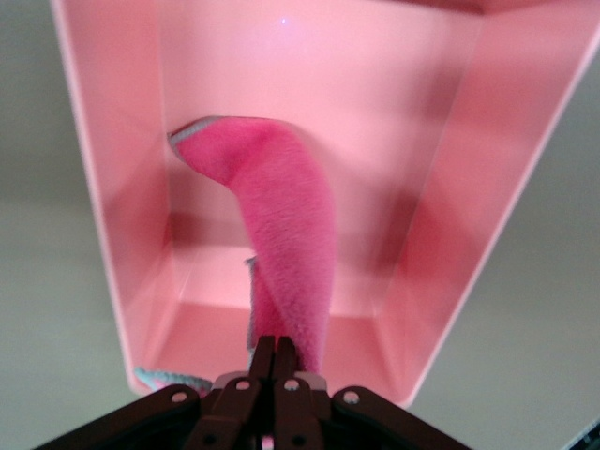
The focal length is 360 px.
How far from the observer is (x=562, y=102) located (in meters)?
0.18

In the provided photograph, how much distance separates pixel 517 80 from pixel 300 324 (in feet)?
0.62

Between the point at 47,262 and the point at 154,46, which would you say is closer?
the point at 154,46

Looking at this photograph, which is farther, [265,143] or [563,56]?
[265,143]

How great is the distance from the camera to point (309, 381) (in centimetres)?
12.7

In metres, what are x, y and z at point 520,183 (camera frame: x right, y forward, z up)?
(0.124, 0.204, 0.024)

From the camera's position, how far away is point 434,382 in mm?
473

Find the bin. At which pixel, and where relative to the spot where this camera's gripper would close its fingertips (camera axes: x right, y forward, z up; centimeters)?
[460,187], offset (12.5, 9.8, 8.8)

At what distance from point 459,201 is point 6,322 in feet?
1.56

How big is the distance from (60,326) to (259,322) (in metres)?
0.34

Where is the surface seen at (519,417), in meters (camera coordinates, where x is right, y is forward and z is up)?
(0.317, 0.523, -0.279)

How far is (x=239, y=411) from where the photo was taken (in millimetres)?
104

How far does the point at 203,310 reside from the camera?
1.247 feet

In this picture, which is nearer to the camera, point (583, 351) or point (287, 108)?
point (287, 108)

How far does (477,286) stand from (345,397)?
32.3cm

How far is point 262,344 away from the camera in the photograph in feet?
0.49

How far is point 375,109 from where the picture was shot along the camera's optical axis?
0.28m

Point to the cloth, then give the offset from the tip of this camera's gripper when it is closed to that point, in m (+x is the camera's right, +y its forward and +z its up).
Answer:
(286,226), offset (0.003, 0.026, 0.060)

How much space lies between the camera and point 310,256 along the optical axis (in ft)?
0.58
